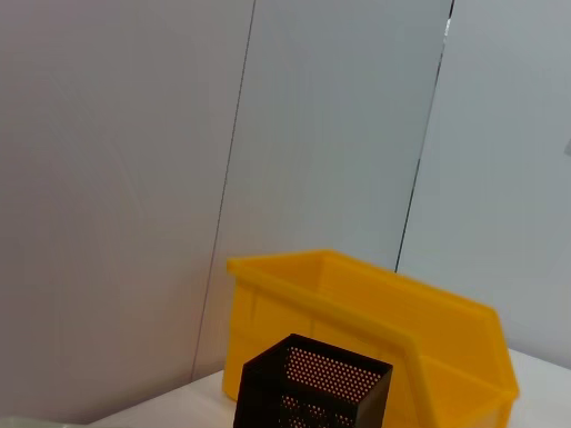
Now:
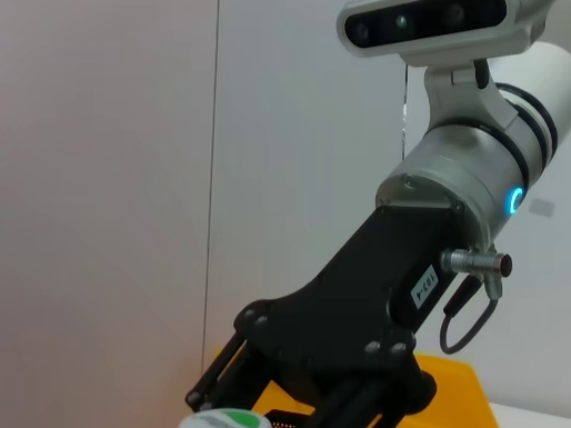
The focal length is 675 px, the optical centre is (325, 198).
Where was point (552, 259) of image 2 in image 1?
out of view
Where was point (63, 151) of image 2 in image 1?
[90, 14]
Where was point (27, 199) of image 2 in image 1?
[44, 64]
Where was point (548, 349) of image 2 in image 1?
[556, 296]
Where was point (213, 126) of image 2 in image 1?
[253, 11]
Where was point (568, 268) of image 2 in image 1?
out of view
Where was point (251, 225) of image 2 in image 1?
[278, 128]
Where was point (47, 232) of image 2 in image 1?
[63, 106]
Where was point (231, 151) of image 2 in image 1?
[268, 43]
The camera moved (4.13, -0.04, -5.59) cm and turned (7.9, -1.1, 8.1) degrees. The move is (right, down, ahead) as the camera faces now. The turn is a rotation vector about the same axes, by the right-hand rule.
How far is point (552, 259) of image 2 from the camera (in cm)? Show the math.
Same point in image 1: out of view, so can't triangulate
Depth ≈ 89.5 cm
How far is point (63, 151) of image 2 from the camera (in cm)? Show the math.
Same point in image 1: (90, 14)
Lens distortion: small
Without the rotation = (90, 14) rotated by (-7.9, 1.1, -8.1) degrees = (93, 144)
Shift in x = 93 − 63 = 30 px
Pixels from centre = 93 − 325 = -232 px
Depth = (focal length × move right − pixels from centre × move ahead) / shift = (675 × 4.13 − (-232) × (-5.59)) / 30 = (2787.75 − 1296.88) / 30 = 1490.87 / 30 = 49.7 cm
